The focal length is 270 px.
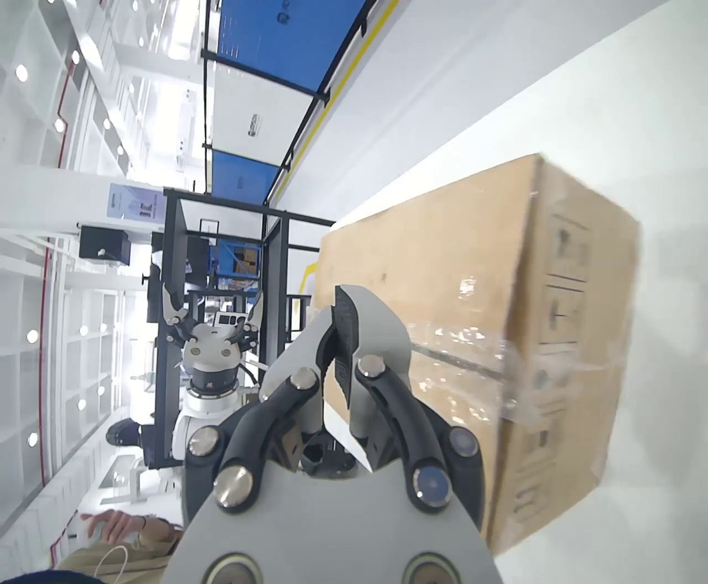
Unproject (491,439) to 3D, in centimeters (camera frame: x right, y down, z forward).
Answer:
(8.1, 8.5, 15.2)

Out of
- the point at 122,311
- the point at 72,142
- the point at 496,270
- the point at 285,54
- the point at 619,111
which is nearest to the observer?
the point at 496,270

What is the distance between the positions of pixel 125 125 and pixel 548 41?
5787 mm

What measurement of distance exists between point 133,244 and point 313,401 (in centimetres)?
441.7

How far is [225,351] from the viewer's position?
14.14 inches

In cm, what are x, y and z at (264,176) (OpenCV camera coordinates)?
(-95.0, -127.6, 289.3)

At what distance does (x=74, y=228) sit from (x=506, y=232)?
420.5 centimetres

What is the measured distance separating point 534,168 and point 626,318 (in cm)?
17.3

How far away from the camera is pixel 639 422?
20.3cm

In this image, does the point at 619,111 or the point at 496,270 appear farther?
the point at 619,111

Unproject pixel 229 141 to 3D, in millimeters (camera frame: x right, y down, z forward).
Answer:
(-1153, -1434, 2461)

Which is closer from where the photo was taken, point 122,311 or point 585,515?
point 585,515

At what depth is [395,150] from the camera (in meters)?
1.39

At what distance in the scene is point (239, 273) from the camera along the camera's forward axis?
3002 mm

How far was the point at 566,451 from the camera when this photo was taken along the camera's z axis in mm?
173

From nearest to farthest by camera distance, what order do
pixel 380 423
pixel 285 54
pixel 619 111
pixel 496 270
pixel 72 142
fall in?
pixel 380 423, pixel 496 270, pixel 619 111, pixel 285 54, pixel 72 142

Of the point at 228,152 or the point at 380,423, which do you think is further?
the point at 228,152

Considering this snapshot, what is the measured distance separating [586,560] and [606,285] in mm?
260

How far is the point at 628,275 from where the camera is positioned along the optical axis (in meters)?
0.21

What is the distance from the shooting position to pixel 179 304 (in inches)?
13.89

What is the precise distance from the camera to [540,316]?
14.8cm

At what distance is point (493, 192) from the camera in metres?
0.16

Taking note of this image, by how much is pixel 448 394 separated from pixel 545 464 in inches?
2.78
